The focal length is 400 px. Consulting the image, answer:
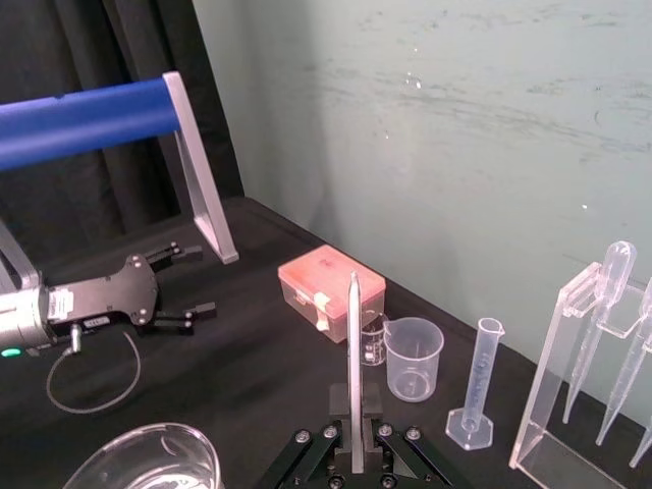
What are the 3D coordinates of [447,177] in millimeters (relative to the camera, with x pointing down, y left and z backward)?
(-138, -221, -754)

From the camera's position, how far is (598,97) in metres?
0.507

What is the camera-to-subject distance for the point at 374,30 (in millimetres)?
752

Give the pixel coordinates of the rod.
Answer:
(354, 347)

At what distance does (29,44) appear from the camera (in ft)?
3.060

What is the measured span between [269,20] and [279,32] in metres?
0.048

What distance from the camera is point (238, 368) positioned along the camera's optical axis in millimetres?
455

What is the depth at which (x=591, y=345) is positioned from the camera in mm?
255

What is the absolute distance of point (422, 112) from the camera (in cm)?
74.0

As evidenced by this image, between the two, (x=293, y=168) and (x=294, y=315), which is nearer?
(x=294, y=315)

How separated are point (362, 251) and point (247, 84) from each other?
630mm

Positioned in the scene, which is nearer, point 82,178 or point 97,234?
point 82,178

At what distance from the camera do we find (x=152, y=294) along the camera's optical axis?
39.6 centimetres

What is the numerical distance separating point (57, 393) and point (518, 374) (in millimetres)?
505

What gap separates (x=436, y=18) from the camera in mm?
641

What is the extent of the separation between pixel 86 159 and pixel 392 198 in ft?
2.617

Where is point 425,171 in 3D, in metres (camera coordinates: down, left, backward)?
(-0.157, -0.188, -0.793)

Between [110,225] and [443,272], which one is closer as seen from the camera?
[443,272]
